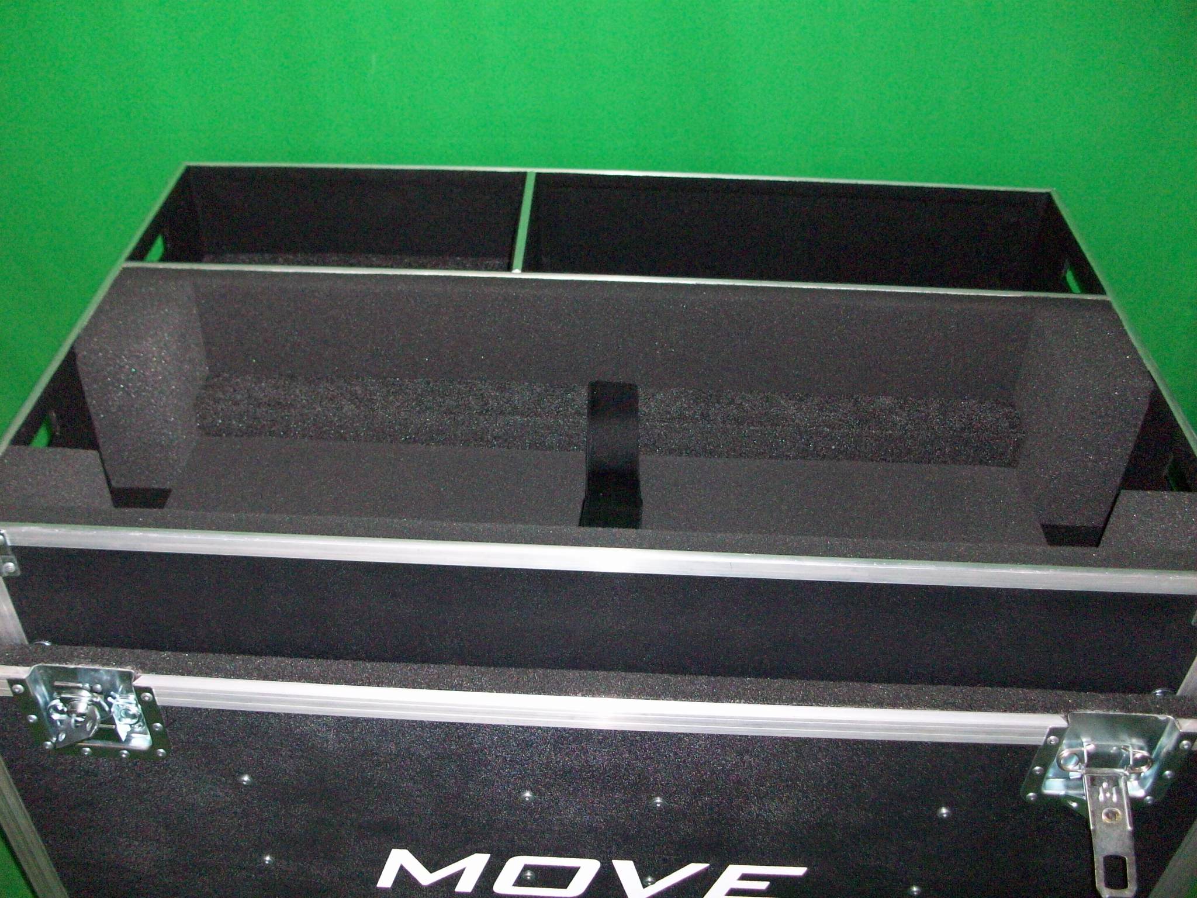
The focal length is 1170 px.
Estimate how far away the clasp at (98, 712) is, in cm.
94.3
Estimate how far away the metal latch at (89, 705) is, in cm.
94.3
